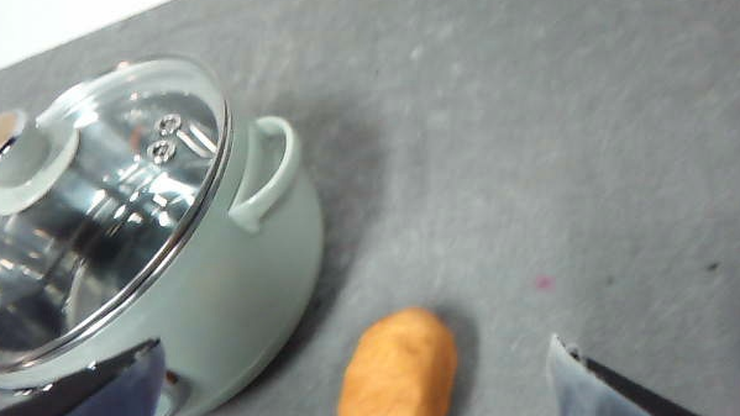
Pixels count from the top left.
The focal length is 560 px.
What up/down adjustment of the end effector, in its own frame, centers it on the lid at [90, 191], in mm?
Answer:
48mm down
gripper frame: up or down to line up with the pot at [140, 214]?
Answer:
Down
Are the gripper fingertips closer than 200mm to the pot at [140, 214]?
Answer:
Nope
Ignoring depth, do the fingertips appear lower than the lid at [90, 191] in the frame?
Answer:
Yep
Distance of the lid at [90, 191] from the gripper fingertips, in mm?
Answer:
About 387mm
